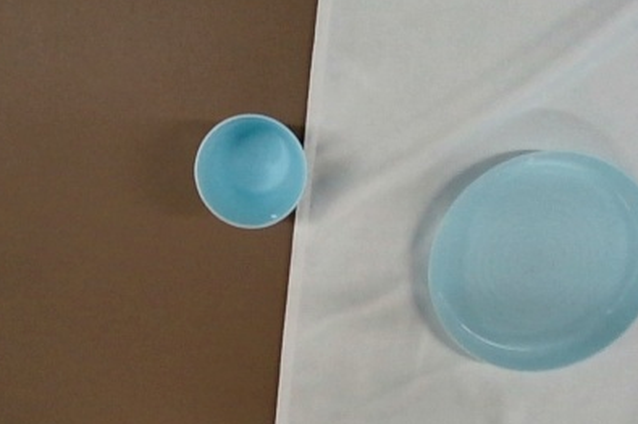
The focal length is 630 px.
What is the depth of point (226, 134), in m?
0.443
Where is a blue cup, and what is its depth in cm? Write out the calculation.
Pixel: (251, 162)
Opposite edges: (250, 115), (250, 228)
Apparent size = 228 - 115 = 113 px
Real size: about 7.9 cm
Distance = focal length * real size / apparent size = 630 * 7.9 / 113 = 44.0 cm
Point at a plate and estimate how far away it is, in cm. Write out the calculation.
Pixel: (545, 258)
Opposite edges: (544, 152), (544, 368)
Apparent size = 368 - 152 = 216 px
Real size: about 18.3 cm
Distance = focal length * real size / apparent size = 630 * 18.3 / 216 = 53.4 cm
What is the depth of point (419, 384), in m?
0.552
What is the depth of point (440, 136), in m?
0.489
